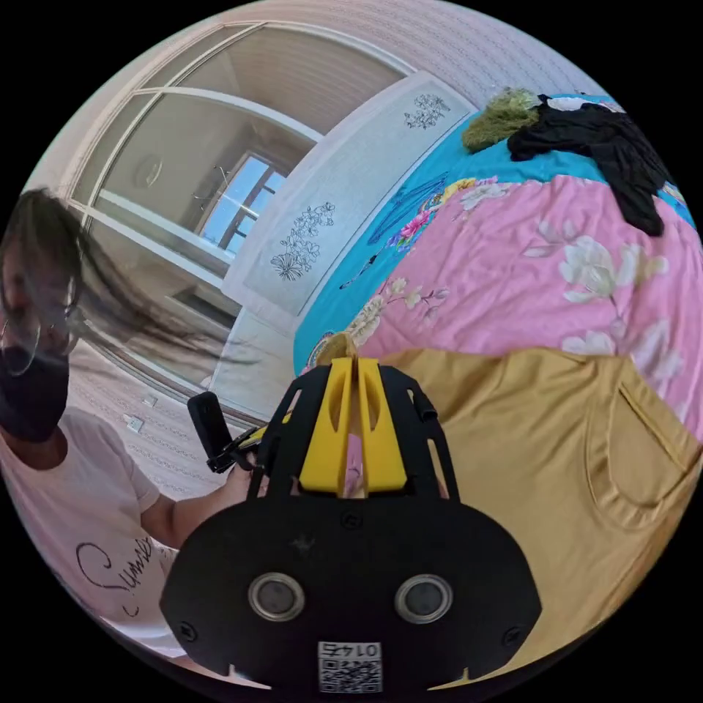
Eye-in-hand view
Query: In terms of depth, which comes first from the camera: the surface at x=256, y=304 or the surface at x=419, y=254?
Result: The surface at x=419, y=254.
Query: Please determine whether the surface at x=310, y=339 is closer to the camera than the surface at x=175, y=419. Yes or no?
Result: Yes.
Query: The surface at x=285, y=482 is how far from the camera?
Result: 0.057 metres.
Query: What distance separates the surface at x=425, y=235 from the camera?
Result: 0.432 metres.
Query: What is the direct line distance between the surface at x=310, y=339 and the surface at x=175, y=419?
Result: 1.164 metres.
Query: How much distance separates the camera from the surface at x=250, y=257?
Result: 0.793 metres.
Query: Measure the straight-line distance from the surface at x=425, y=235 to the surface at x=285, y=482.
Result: 0.545 metres.
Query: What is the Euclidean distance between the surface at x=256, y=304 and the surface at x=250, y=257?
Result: 0.221 metres.
